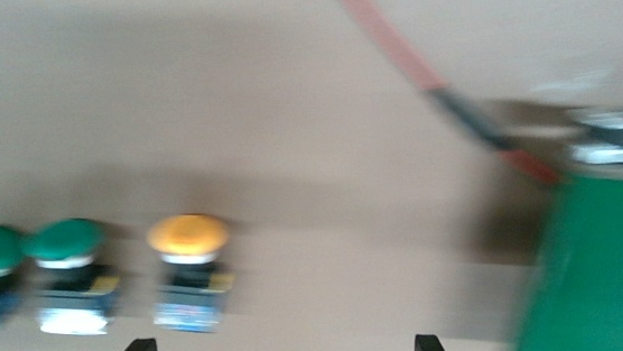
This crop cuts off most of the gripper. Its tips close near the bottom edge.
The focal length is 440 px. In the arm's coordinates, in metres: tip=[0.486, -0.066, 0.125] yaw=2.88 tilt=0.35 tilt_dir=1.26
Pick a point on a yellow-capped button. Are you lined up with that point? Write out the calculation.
Yellow-capped button: pixel (186, 233)
Going straight down, the gripper lands at: (303, 190)
Gap right in the picture ≈ -0.074 m
Gap up in the picture ≈ -0.019 m
Picture right, in the arm's axes = (cos(yaw), sin(yaw)) = (cos(2.88), sin(2.88)) = (-0.966, 0.259)
Picture up, in the arm's axes = (-sin(yaw), cos(yaw)) = (-0.259, -0.966)
Move = gap right · picture right + gap up · picture up = -0.074 · (-0.966, 0.259) + (-0.019) · (-0.259, -0.966) = (0.076, -0.001) m
Goal = tip + move = (0.486, -0.066) + (0.076, -0.001) = (0.562, -0.067) m
Distance to move = √(0.076² + (-0.001)²) = 0.076 m
Lined up (within 0.02 m)? 0.076 ≥ 0.02, so no
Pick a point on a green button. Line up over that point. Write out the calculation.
Green button: pixel (70, 238)
Going straight down, the gripper lands at: (303, 190)
Gap right in the picture ≈ -0.151 m
Gap up in the picture ≈ -0.023 m
Picture right, in the arm's axes = (cos(yaw), sin(yaw)) = (cos(2.88), sin(2.88)) = (-0.966, 0.259)
Picture up, in the arm's axes = (-sin(yaw), cos(yaw)) = (-0.259, -0.966)
Move = gap right · picture right + gap up · picture up = -0.151 · (-0.966, 0.259) + (-0.023) · (-0.259, -0.966) = (0.152, -0.017) m
Goal = tip + move = (0.486, -0.066) + (0.152, -0.017) = (0.638, -0.083) m
Distance to move = √(0.152² + (-0.017)²) = 0.153 m
Already lined up (within 0.02 m)? 0.153 ≥ 0.02, so no
